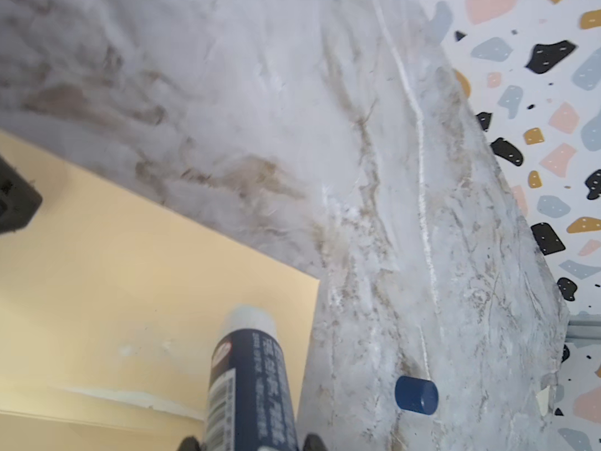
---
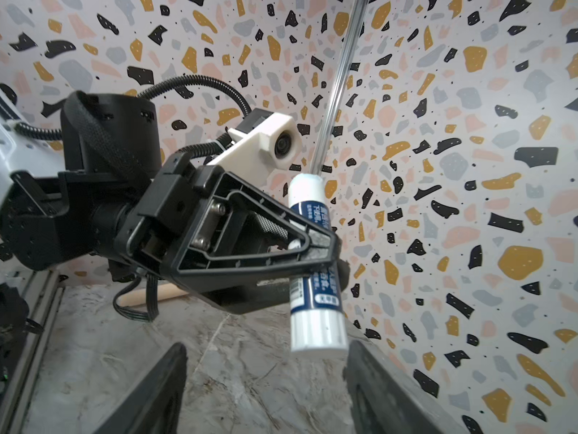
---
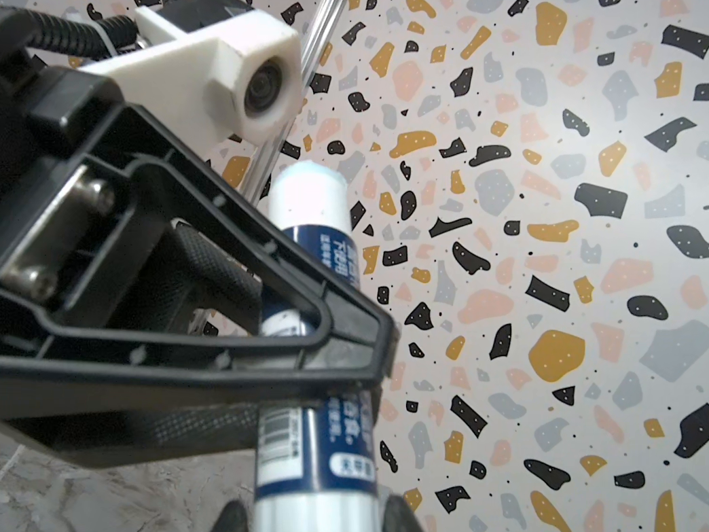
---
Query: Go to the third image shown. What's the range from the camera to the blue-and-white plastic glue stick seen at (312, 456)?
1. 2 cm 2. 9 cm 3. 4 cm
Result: 2
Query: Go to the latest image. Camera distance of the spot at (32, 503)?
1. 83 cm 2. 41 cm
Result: 2
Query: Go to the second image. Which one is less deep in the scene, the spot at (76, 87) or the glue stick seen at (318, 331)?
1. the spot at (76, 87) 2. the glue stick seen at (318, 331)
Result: 2
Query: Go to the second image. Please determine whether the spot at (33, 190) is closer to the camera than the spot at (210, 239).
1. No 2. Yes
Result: 1
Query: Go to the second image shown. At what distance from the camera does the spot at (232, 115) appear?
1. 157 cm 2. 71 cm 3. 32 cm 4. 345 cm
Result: 2
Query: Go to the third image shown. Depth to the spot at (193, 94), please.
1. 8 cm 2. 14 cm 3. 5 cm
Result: 2
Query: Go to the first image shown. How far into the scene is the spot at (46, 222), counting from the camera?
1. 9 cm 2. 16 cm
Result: 2
